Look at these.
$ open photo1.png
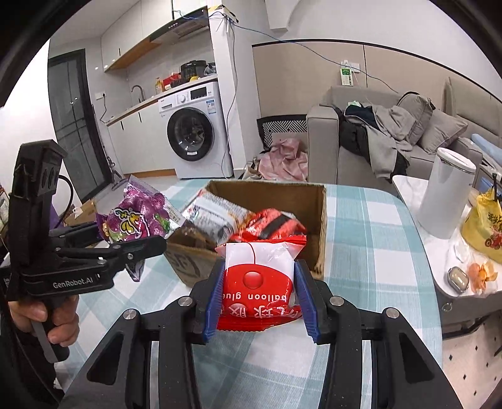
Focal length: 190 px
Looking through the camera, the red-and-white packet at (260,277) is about 0.11 meters away.
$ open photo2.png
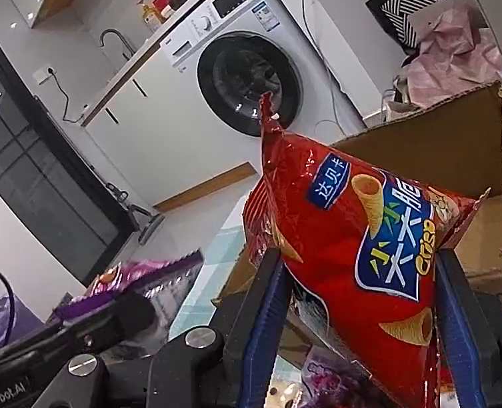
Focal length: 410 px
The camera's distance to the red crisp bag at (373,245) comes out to 0.10 meters.
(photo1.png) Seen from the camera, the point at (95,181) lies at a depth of 1.78 meters.
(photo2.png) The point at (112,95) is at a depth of 2.27 meters.
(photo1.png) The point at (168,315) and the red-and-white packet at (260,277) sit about 0.06 meters from each other.
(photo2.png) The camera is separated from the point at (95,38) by 2.68 meters.
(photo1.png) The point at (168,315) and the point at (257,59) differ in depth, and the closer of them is the point at (168,315).
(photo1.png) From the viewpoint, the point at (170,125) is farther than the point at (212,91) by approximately 0.21 meters.
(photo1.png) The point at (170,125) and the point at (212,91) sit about 0.48 meters from each other.
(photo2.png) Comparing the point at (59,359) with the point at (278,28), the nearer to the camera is the point at (59,359).
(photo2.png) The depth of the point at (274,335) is 0.10 meters.
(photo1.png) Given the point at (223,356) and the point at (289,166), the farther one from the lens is the point at (289,166).
